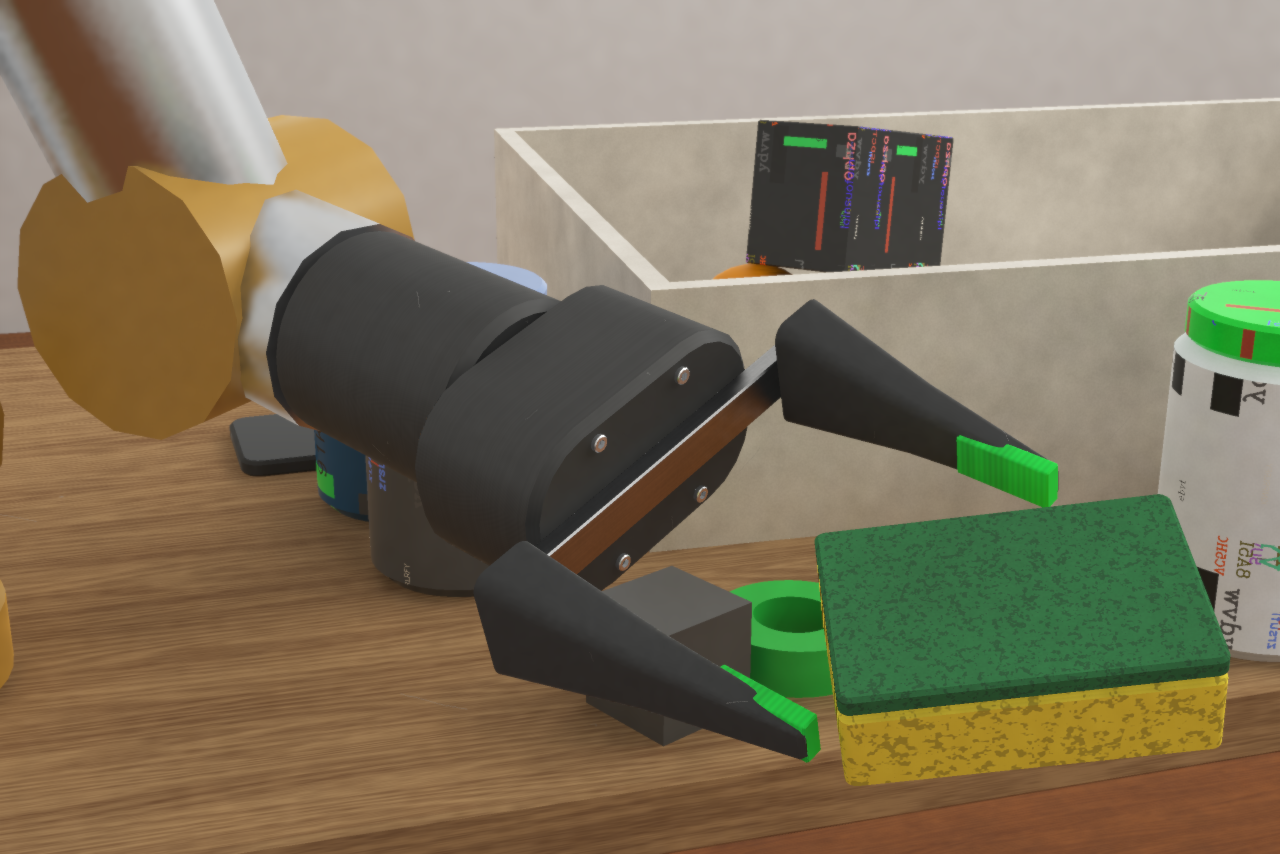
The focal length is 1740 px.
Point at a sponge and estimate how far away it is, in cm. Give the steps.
Position in the image: (1019, 641)
Opposite edges: (829, 662), (1215, 618)
Span in pixels = √((1215 - 829)² + (662 - 618)²) = 388 px
Physical span ≈ 8.7 cm
Depth = focal length · physical span / span in pixels = 1740 · 8.7 / 388 = 39.0 cm
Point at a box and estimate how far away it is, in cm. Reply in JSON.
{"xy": [847, 197], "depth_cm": 90.5}
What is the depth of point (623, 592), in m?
0.631
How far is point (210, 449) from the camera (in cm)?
89.2
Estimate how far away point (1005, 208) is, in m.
1.188
